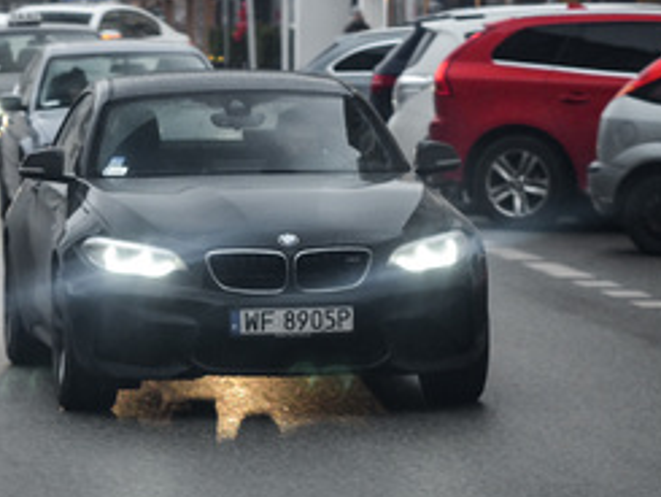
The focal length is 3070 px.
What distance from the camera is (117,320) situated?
12307mm

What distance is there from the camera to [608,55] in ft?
79.9

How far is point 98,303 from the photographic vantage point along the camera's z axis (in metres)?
12.4

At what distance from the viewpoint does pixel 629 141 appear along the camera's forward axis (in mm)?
21761

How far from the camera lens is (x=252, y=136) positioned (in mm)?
13618

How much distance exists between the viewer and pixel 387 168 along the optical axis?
13587 mm

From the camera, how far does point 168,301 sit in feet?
40.2

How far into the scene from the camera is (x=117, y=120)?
1382 centimetres

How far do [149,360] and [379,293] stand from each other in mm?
961

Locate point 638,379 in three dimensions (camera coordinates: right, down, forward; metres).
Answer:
(1.41, 0.60, 14.08)

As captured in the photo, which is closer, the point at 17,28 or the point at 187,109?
the point at 187,109

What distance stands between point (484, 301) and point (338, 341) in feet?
2.43

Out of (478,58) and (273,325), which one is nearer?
(273,325)

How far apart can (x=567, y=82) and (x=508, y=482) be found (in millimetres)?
13784

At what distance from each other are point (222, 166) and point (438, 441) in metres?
2.23

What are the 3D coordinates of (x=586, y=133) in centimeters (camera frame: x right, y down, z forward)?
(202, -90, 2421)

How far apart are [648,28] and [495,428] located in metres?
12.5

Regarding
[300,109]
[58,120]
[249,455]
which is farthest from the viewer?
[58,120]

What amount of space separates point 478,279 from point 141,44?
45.8ft

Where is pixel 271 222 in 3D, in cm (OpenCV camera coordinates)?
(-24, -10, 1241)

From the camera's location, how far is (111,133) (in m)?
13.7

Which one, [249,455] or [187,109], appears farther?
[187,109]

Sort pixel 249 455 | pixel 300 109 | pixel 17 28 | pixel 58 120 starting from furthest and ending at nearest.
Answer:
pixel 17 28, pixel 58 120, pixel 300 109, pixel 249 455
